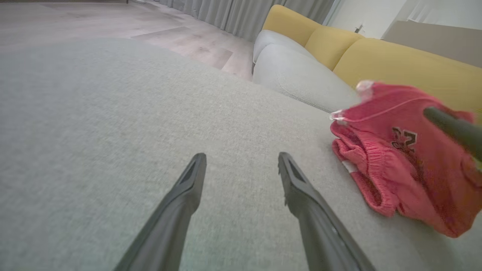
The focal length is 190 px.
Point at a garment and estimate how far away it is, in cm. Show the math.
Pixel: (391, 166)
Edge pixels: (389, 216), (428, 95)
Size in the image = √((428 − 389)² + (216 − 95)²) = 127 px
Real size ≈ 13.9 cm
Depth = focal length × real size ÷ size in the image = 190 × 13.9 ÷ 127 = 20.8 cm
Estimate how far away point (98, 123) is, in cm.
16.7
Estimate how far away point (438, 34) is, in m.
1.05
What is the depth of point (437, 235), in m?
0.22
